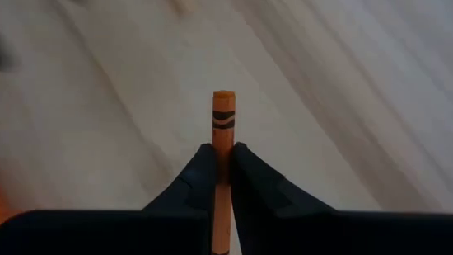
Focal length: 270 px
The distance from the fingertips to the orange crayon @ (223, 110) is 2.2cm.
